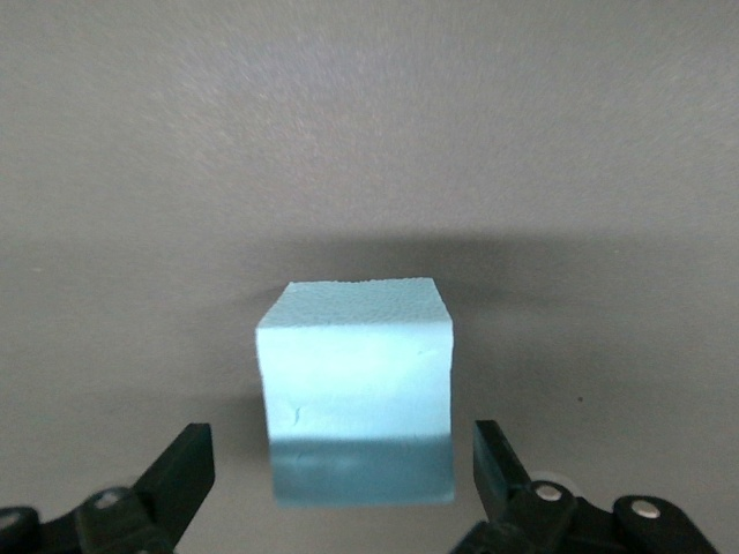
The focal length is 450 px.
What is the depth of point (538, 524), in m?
0.094
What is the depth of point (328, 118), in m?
0.170
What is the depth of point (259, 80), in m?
0.167
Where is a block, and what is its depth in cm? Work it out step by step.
Location: (355, 354)
Endpoints: (264, 394), (449, 390)
Apparent size = sqrt((449 - 264)**2 + (394 - 390)**2) = 185 px
Actual size ~ 5.1 cm
Depth = focal length * actual size / apparent size = 450 * 5.1 / 185 = 12.4 cm
